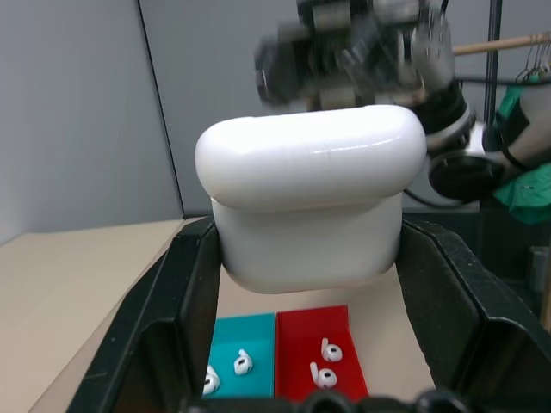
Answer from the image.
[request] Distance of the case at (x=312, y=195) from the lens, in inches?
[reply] In this image, the depth of the case at (x=312, y=195) is roughly 3.0in.
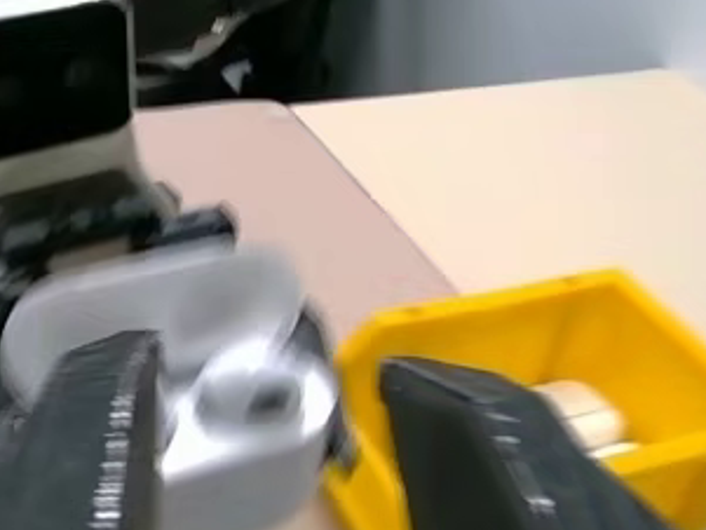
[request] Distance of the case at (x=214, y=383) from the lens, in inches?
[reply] In this image, the depth of the case at (x=214, y=383) is roughly 5.9in.
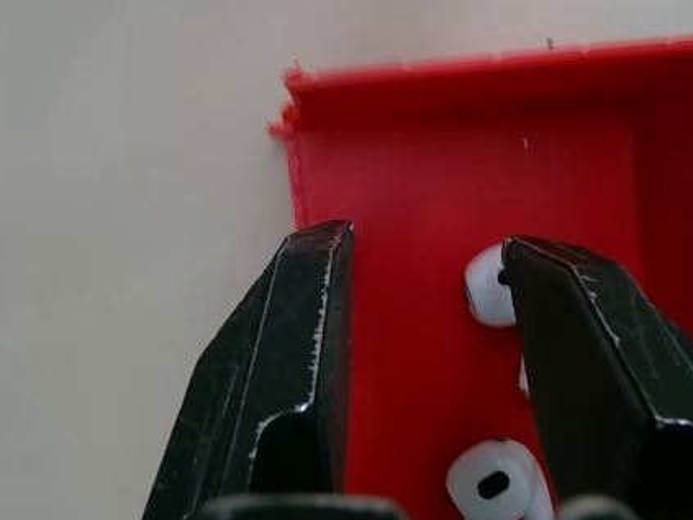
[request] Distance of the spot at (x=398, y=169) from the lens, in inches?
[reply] In this image, the depth of the spot at (x=398, y=169) is roughly 5.0in.
